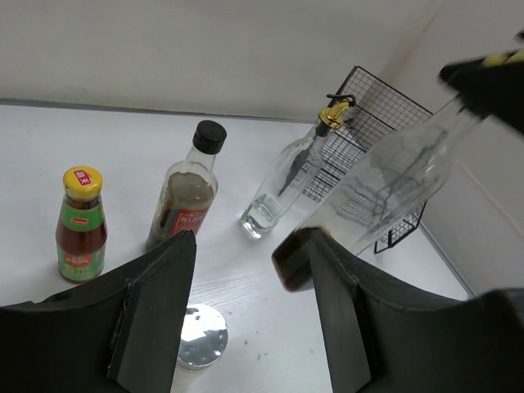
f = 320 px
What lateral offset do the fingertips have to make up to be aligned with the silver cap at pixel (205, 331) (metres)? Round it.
Should be 0.05 metres left.
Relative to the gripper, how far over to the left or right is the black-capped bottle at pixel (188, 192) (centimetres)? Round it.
8 centimetres left or so.
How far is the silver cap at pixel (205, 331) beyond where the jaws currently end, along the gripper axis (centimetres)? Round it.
Roughly 1 centimetre.
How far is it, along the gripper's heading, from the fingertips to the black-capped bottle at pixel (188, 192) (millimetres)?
About 155 millimetres along the axis.
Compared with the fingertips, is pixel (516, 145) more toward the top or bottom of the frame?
Pixel (516, 145) is closer to the top edge than the fingertips.
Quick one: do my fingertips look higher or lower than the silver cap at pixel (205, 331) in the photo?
In the photo, the fingertips appear higher than the silver cap at pixel (205, 331).
